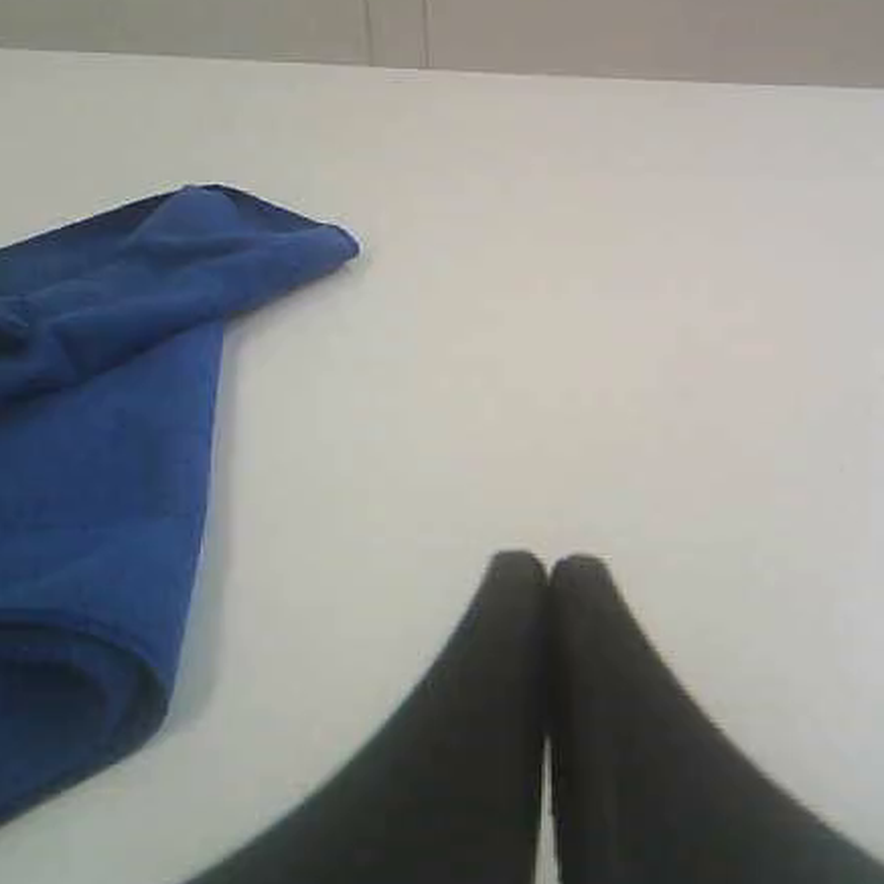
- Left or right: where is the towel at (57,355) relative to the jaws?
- left
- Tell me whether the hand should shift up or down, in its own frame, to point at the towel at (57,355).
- down
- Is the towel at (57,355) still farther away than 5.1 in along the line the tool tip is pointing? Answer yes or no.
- yes
